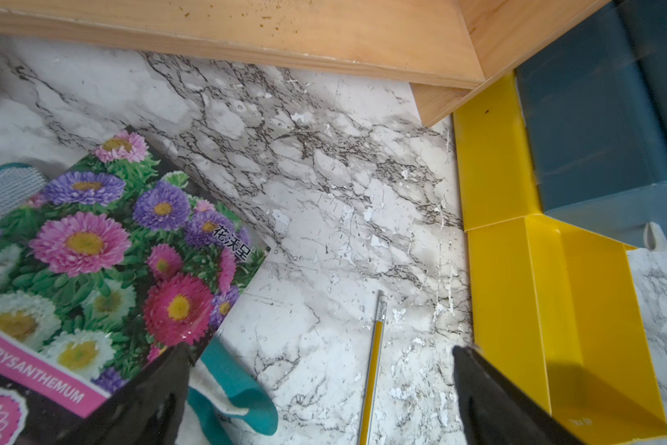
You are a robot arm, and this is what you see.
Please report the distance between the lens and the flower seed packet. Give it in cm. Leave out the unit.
14.0
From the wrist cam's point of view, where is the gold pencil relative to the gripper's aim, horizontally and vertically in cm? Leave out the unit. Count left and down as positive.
-4.2, 10.7
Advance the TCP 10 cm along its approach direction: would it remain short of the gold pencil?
nope
